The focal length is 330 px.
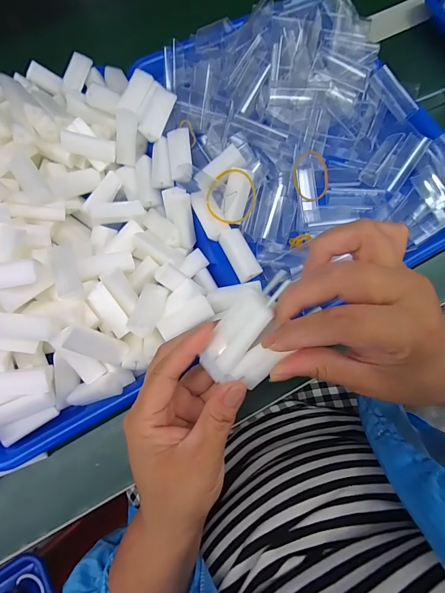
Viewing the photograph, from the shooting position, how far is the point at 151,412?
19.6 centimetres

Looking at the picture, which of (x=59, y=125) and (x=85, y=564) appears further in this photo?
(x=59, y=125)

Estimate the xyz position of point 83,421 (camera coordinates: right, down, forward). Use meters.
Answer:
(-0.111, 0.100, 0.265)

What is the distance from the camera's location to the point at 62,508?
0.872ft

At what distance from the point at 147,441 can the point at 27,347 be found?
125 millimetres

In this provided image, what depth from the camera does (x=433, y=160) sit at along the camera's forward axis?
0.31m

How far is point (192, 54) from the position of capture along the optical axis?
34.2cm

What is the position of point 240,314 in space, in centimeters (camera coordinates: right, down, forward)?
(1.1, 1.1, 19.6)

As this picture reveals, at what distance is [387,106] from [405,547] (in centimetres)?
36.6

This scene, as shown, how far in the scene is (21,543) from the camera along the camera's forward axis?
260mm

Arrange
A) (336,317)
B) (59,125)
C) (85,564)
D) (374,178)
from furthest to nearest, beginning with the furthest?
(374,178)
(59,125)
(85,564)
(336,317)

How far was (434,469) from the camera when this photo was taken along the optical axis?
0.22 meters

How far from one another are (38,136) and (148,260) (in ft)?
0.48

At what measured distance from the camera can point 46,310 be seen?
0.26 m

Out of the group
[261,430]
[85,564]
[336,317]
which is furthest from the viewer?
[261,430]

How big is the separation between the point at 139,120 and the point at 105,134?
0.04 metres

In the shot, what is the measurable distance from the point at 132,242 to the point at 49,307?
0.09 meters

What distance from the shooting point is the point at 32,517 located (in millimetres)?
270

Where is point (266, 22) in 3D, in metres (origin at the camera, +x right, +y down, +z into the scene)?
(0.047, -0.288, 0.347)

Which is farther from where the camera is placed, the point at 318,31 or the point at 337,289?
the point at 318,31

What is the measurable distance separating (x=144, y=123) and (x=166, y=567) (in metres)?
0.34

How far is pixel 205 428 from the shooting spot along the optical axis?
0.20m

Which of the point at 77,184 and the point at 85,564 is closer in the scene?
the point at 85,564
